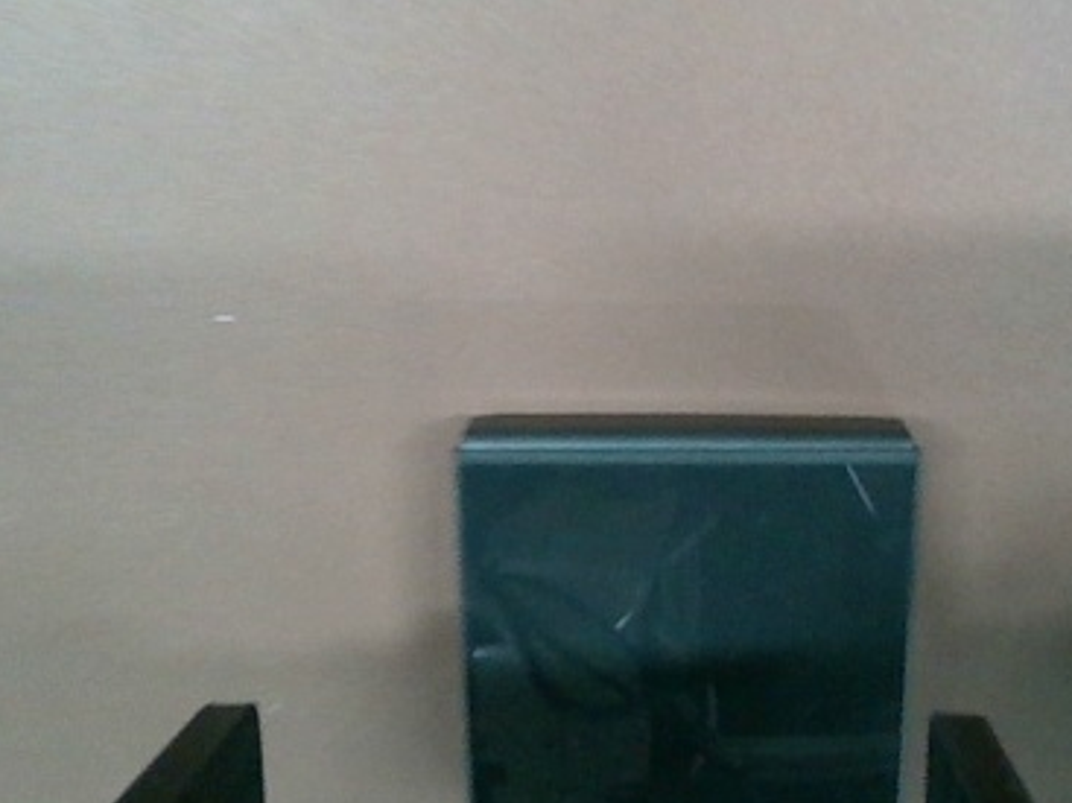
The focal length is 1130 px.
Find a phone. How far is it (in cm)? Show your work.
Location: (687, 661)
Edge pixels: (465, 665), (906, 665)
Size in the image = 906 − 465 = 441 px
True size ≈ 7.0 cm
Distance = focal length × true size / size in the image = 1130 × 7.0 / 441 = 17.9 cm
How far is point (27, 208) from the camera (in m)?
0.181
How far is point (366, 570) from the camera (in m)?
0.193
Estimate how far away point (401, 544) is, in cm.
19.2
